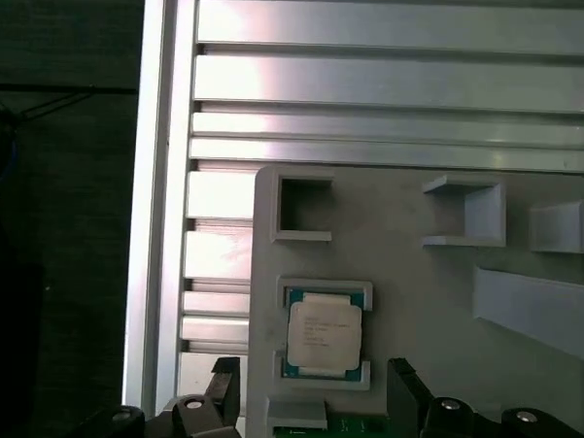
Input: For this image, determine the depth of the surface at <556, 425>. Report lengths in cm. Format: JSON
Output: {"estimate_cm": 9.7}
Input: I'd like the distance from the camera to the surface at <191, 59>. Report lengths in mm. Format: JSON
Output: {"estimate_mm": 261}
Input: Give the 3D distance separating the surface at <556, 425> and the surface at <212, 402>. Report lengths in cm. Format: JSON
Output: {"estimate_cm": 9.0}
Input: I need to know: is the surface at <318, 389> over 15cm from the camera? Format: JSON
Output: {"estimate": true}
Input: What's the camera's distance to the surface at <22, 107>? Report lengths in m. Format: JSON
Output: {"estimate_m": 1.055}
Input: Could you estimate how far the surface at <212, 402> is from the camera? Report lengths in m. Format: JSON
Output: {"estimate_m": 0.109}
